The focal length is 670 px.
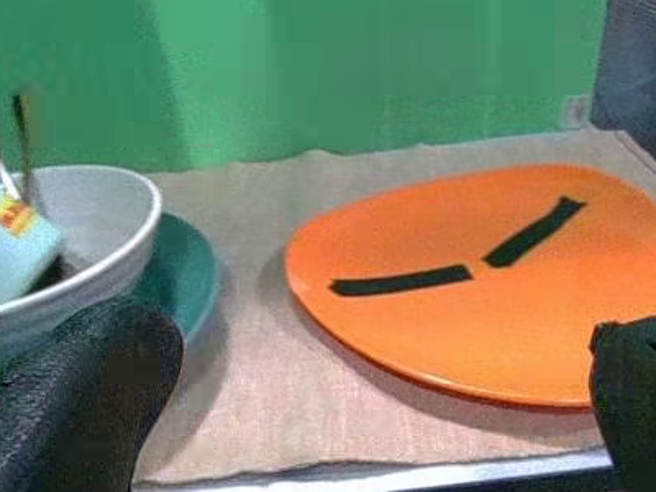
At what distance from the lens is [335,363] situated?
0.331m

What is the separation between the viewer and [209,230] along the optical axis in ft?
1.537

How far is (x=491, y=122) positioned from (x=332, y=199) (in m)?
0.160

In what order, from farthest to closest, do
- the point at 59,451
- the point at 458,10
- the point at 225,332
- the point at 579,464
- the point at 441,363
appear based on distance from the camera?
the point at 458,10 > the point at 225,332 > the point at 441,363 > the point at 579,464 > the point at 59,451

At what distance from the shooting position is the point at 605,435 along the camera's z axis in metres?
0.095

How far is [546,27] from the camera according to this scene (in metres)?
0.518

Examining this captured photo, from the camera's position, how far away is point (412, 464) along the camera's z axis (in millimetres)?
272

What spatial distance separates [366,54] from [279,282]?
0.214 metres

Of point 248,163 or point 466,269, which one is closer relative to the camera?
point 466,269

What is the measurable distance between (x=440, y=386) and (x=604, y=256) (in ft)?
0.498

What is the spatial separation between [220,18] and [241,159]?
112 millimetres

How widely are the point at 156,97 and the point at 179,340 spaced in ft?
1.496

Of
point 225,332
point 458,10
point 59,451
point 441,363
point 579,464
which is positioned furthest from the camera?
point 458,10

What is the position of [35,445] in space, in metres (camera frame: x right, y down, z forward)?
(-0.028, 0.019, 0.063)

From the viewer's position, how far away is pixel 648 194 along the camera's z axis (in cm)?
45.6

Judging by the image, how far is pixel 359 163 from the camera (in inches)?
21.29

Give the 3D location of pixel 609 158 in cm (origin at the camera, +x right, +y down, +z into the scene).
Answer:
(21.3, -6.6, 51.0)

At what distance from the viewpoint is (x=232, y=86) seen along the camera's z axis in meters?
0.526

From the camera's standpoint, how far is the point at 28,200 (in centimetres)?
39.1

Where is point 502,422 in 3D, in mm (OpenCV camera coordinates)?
(75, 76, 285)

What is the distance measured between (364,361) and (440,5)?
30.2 centimetres

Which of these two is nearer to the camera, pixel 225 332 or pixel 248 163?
pixel 225 332
